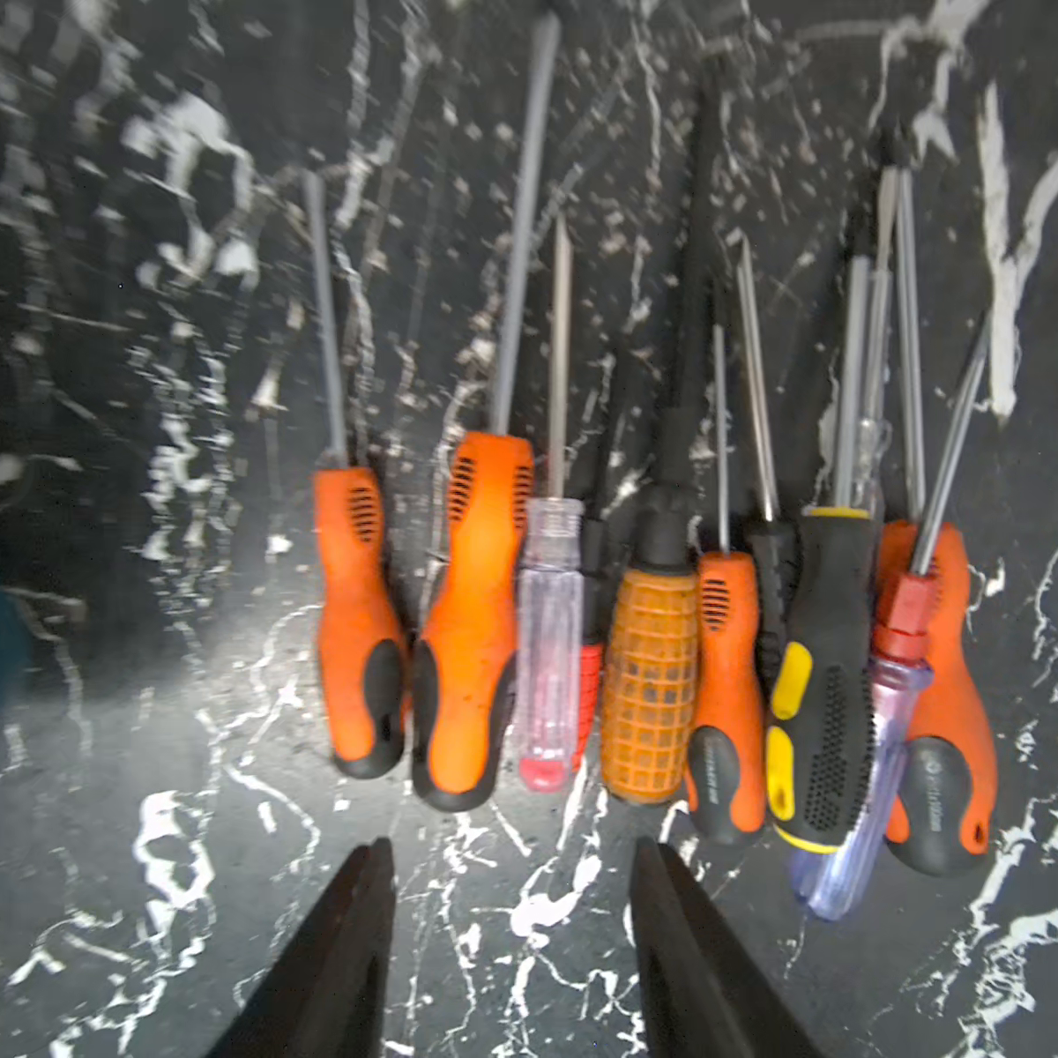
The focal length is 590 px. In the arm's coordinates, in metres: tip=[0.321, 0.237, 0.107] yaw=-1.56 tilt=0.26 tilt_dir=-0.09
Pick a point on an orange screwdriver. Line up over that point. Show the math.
Orange screwdriver: pixel (726, 743)
Going straight down, the gripper lands at: (515, 681)
Offset right in the image ≈ 0.061 m
Offset up in the image ≈ -0.019 m
Image right, in the arm's axes = (cos(yaw), sin(yaw)) = (cos(-1.56), sin(-1.56)) = (0.011, -1.000)
Image up, in the arm's axes = (-sin(yaw), cos(yaw)) = (1.000, 0.011)
Move = offset right × image right + offset up × image up = 0.061 × (0.011, -1.000) + (-0.019) × (1.000, 0.011) = (-0.018, -0.061) m
Goal = tip + move = (0.321, 0.237) + (-0.018, -0.061) = (0.303, 0.176) m
Length of the move = √((-0.018)² + (-0.061)²) = 0.064 m
Lined up already (within 0.02 m)? 0.064 ≥ 0.02, so no
